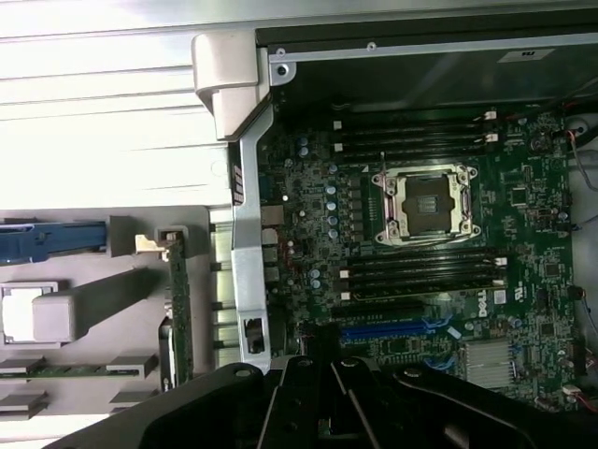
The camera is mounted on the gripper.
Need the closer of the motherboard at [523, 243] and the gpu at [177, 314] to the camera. gpu
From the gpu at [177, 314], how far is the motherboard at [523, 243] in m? 0.326
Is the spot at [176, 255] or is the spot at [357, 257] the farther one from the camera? spot at [357, 257]
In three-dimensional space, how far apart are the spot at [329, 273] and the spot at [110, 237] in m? 0.201
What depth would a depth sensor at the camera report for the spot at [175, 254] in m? 0.298
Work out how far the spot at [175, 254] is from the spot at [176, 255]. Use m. 0.003
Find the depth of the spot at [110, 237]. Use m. 0.324
